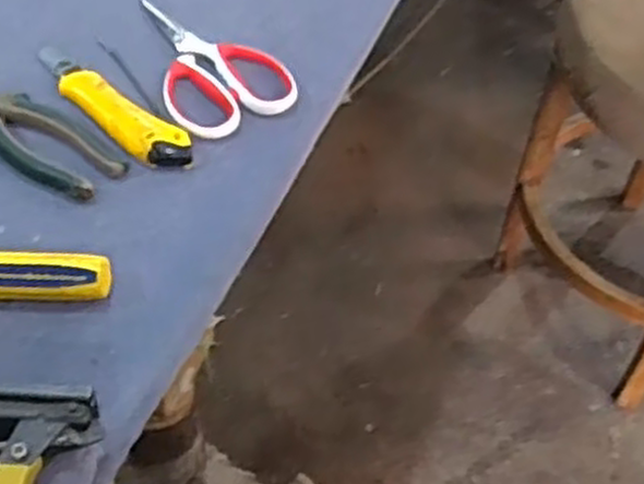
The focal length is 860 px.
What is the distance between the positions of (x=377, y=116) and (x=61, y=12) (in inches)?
40.40

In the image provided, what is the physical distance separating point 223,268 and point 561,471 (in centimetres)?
88.0

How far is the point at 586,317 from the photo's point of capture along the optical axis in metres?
1.438

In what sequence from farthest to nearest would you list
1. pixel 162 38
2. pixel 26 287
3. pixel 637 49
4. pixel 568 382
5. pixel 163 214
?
pixel 568 382, pixel 637 49, pixel 162 38, pixel 163 214, pixel 26 287

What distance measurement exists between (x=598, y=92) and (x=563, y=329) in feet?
1.664

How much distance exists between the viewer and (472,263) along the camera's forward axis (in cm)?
153.8

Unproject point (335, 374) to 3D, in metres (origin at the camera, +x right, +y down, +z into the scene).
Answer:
(0.020, 0.215, 1.434)

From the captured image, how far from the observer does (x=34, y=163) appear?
2.000 ft

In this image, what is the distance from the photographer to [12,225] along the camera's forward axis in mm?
581

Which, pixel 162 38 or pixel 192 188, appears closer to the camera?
pixel 192 188

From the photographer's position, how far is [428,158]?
1692mm

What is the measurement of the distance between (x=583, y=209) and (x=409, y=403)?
0.482 meters

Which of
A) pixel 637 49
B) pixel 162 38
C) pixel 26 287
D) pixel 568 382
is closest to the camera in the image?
pixel 26 287

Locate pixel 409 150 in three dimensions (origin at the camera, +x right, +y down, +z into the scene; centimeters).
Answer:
(16.7, -17.8, 169.3)

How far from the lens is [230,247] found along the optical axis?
0.587 m

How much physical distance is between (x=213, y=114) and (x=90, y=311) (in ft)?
0.617

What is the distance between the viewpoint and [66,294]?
1.739ft

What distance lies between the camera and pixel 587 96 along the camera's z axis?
106.9 centimetres

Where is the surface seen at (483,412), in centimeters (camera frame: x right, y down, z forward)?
(24.2, 25.9, 136.7)

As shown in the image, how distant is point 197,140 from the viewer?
63.7 centimetres

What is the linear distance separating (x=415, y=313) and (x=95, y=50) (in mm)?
893

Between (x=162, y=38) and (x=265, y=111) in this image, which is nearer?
(x=265, y=111)

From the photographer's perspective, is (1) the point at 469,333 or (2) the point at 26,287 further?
(1) the point at 469,333
